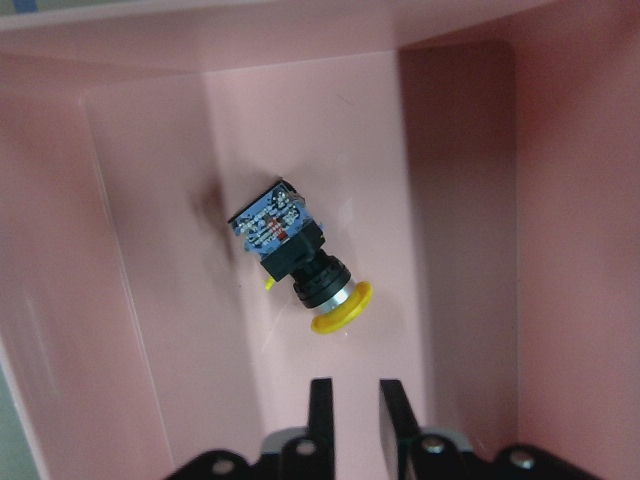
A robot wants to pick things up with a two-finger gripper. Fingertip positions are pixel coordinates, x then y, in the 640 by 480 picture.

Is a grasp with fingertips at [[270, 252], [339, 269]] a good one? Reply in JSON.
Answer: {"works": false, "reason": "too_narrow"}

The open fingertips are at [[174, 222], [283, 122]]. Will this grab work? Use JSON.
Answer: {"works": false, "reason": "misses"}

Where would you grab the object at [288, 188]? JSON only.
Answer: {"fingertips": [[259, 281], [342, 218]]}

